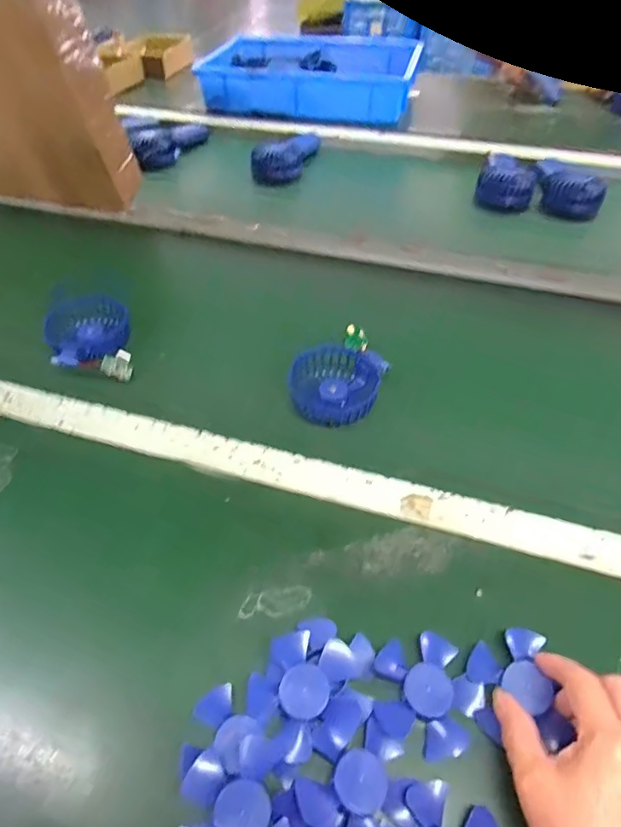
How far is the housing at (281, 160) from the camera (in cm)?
94.6
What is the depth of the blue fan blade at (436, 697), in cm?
34.2
